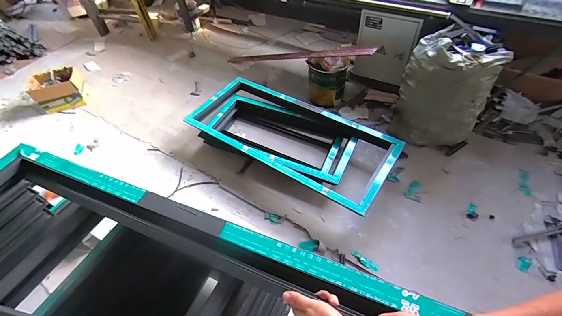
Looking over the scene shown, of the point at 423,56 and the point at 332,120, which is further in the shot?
the point at 332,120

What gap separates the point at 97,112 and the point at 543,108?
3409 millimetres

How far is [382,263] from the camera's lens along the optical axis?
146.3cm

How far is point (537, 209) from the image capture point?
155.0 cm

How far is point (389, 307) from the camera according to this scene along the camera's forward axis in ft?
1.808

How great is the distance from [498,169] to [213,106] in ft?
6.365

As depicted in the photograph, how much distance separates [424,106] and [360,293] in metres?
1.324

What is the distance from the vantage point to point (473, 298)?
132.5 centimetres

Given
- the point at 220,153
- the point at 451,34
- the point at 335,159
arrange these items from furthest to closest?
the point at 220,153, the point at 335,159, the point at 451,34

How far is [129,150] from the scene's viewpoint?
7.159 feet

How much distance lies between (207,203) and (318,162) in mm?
789

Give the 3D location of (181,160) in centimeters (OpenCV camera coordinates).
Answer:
(-71.3, 1.6, 205.0)

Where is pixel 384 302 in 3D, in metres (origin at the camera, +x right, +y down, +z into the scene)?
(0.202, 0.282, 0.556)

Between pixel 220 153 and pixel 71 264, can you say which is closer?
pixel 71 264

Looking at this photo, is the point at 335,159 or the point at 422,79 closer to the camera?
the point at 422,79

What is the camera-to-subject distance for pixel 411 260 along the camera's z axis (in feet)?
4.826

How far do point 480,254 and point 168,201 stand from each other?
1.534m

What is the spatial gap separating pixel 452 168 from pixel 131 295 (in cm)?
188.6

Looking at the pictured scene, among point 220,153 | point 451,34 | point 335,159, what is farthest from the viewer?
point 220,153

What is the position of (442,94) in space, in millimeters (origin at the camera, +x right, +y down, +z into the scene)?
(854, -338, 1512)

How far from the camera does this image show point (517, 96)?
76.58 inches

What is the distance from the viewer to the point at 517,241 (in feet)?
4.789

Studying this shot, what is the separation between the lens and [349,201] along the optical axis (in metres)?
1.475
